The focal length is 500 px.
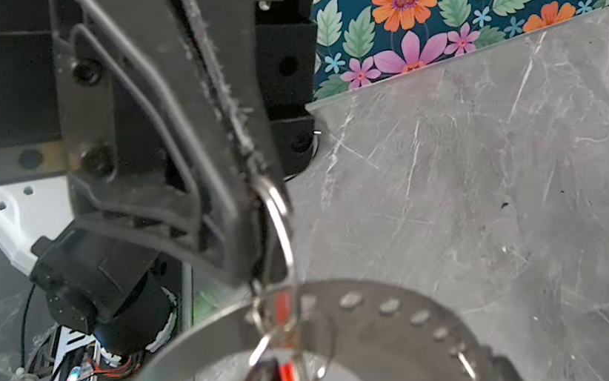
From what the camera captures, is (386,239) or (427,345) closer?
(427,345)

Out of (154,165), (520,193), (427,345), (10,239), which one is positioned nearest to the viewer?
(427,345)

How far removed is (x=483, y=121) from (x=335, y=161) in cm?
19.1

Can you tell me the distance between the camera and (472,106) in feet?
2.03

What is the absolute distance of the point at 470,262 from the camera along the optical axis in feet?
1.58

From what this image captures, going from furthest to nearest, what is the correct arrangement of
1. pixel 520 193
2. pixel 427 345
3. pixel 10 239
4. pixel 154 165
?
pixel 520 193
pixel 10 239
pixel 154 165
pixel 427 345

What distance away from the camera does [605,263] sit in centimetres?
44.2

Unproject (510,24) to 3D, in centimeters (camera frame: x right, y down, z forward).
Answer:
(34.3, -25.6, 75.8)

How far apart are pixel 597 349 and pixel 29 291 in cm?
55.3

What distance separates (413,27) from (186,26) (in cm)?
68.6

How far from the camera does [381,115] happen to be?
65.1cm

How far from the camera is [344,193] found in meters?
0.58

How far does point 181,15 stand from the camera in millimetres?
111

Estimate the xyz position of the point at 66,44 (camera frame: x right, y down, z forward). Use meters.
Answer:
(-0.052, -0.032, 0.117)

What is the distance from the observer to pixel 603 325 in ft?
1.35

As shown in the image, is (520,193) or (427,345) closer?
(427,345)

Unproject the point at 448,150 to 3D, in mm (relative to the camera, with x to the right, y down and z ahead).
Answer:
(177, -46, 582)

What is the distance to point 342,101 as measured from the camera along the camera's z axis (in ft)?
2.26

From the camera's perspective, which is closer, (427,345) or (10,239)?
(427,345)

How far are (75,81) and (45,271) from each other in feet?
1.06

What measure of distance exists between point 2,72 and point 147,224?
0.05m

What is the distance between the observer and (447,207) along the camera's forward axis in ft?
1.74

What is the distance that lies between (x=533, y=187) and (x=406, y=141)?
16.0 cm
